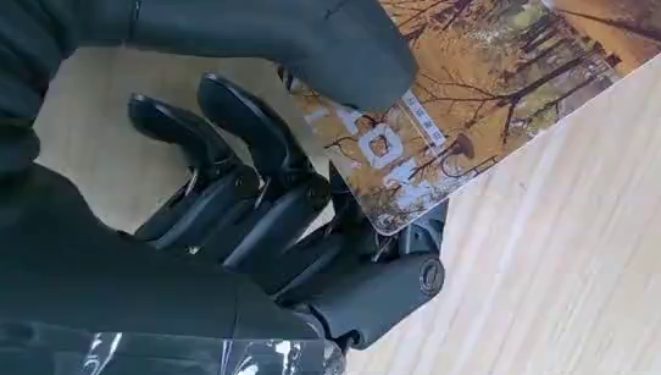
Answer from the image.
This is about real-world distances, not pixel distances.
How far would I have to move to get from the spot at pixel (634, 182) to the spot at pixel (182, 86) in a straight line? 15.3 cm
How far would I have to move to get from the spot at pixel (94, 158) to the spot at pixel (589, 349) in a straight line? 19.2 cm
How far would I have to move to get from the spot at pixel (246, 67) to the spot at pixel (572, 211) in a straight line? 11.9 cm
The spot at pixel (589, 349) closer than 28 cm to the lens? Yes
